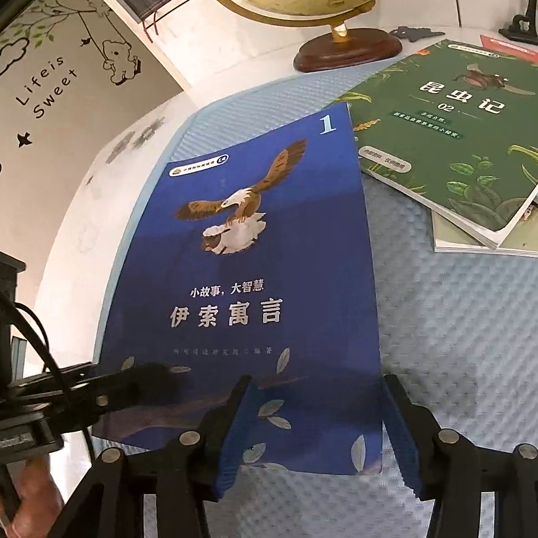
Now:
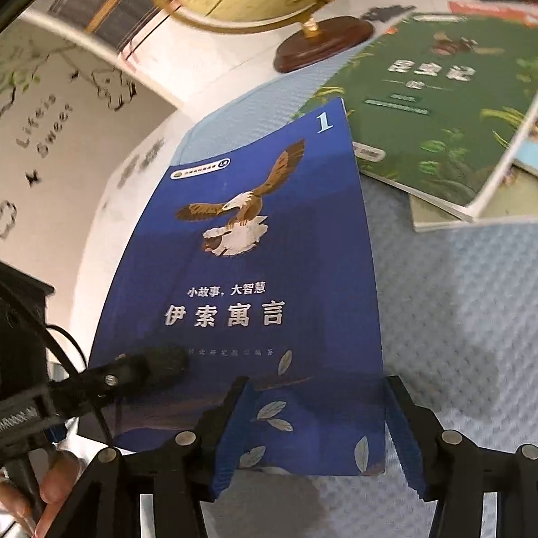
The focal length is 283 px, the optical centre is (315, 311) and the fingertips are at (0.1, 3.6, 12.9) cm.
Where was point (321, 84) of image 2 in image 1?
[346, 90]
